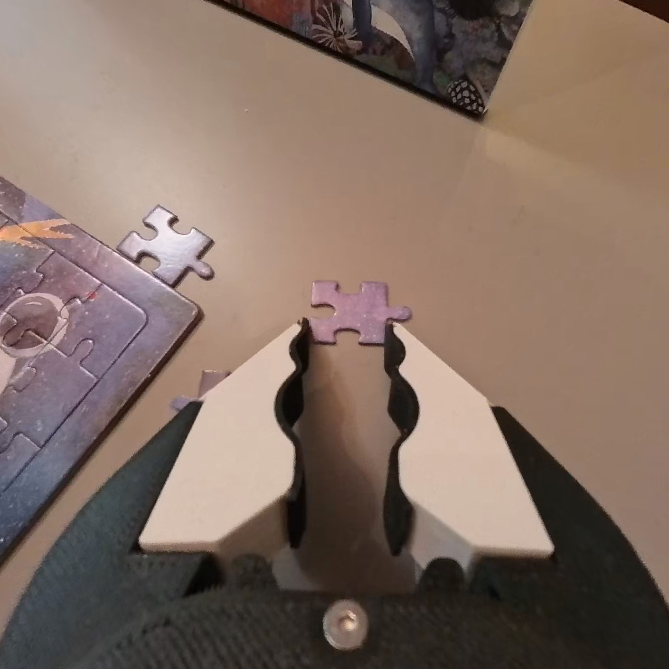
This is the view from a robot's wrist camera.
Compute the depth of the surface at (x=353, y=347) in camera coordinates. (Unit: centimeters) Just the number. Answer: 15.2
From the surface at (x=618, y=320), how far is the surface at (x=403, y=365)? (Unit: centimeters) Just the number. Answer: 10.9
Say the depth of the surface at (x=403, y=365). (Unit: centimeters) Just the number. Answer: 10.5
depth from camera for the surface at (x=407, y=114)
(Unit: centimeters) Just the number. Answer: 19.0
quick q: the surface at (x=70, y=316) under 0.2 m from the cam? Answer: Yes.
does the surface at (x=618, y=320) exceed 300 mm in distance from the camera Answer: No.
